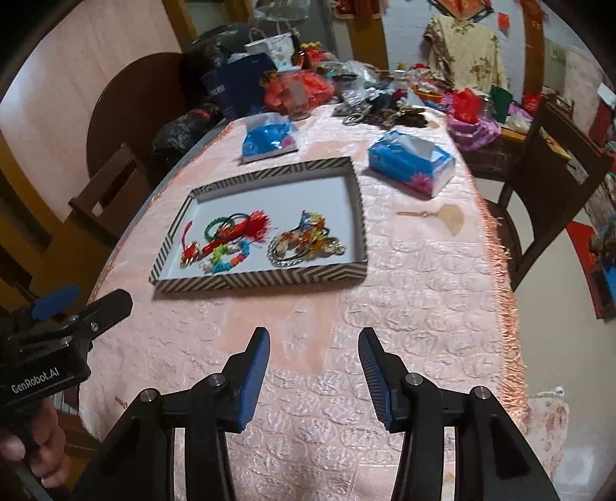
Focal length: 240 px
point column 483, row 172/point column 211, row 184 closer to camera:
point column 211, row 184
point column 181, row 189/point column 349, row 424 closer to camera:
point column 349, row 424
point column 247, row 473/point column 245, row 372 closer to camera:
point column 245, row 372
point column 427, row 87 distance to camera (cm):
124
